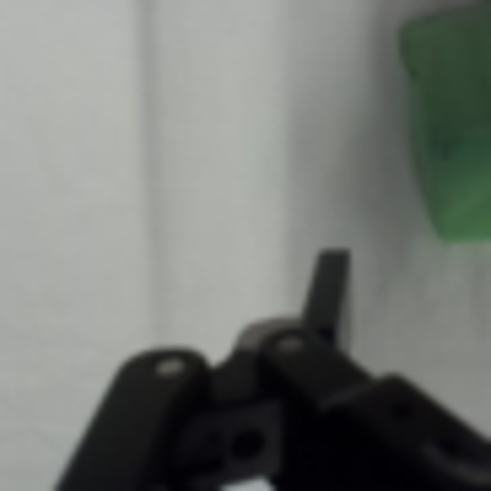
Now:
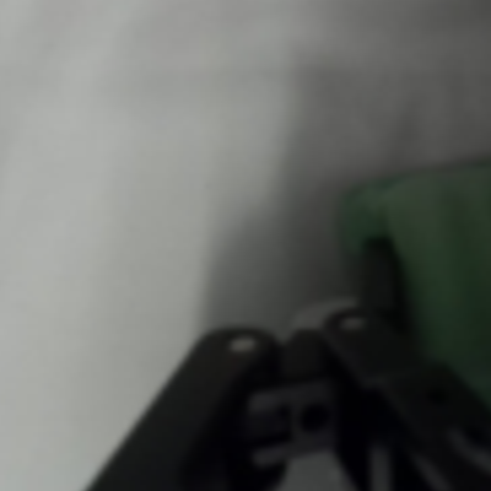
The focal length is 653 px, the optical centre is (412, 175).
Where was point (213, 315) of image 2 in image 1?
[337, 110]
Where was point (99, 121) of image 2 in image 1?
out of view
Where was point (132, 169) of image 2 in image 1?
[279, 24]
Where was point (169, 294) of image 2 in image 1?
[310, 99]
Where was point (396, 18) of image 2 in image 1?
out of view
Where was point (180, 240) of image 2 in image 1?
[313, 66]
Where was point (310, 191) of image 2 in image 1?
[388, 29]
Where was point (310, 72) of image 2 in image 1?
out of view
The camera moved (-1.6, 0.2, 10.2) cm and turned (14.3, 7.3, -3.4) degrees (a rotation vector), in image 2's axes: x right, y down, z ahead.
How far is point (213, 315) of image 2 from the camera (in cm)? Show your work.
Match in image 1: (337, 110)
Lens distortion: small
Corrected for the turn = (337, 110) rotated by (-14.3, -7.3, 3.4) degrees = (249, 267)
Shift in y = 267 − 315 = -48 px
Pixels from centre = 267 − 175 = 92 px
Depth = (focal length × move down − pixels from centre × move ahead) ÷ shift = (653 × 0.2 − 92 × 10.2) ÷ (-48) = (130.6 − 938.4) ÷ (-48) = -807.8 ÷ (-48) = 16.8 cm
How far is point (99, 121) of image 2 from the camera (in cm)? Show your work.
Match in image 1: out of view, so can't triangulate
Depth by eye ≈ 16.6 cm
